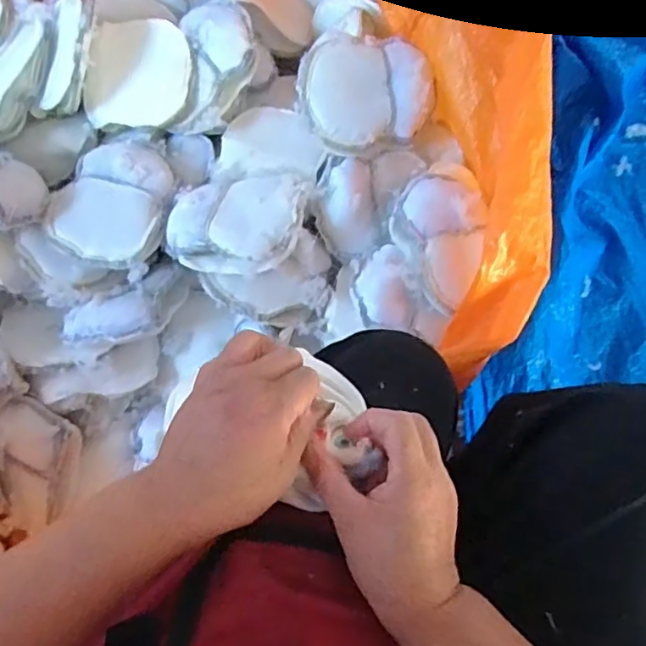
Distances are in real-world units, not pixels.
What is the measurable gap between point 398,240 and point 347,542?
0.44 meters

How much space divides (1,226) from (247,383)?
19.11 inches

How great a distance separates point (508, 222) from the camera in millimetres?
595

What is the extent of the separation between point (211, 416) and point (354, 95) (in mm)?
508

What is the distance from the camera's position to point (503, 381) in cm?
84.0

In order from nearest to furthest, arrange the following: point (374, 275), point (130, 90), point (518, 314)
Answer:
point (518, 314), point (374, 275), point (130, 90)

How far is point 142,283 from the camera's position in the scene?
73.7cm

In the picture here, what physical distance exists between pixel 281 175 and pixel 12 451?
0.47 meters

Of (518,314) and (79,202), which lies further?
(79,202)

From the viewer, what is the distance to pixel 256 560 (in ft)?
1.25

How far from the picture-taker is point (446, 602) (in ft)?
1.12

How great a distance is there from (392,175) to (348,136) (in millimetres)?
93

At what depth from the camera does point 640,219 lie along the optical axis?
0.91 meters

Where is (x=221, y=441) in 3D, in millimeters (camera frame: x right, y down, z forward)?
(-58, 67, 336)

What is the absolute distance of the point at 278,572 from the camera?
380 millimetres

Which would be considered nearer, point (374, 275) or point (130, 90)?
point (374, 275)

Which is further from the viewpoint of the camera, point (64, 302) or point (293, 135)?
point (293, 135)

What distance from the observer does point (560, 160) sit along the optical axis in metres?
0.93

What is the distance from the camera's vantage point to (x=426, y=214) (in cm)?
70.7

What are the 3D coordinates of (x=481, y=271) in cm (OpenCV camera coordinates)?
(16.4, -5.3, 60.9)

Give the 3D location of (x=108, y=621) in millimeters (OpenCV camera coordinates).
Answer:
(-128, 179, 355)

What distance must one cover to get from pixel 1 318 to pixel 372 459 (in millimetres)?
585

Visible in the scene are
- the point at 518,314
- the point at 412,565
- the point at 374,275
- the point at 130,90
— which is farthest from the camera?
the point at 130,90
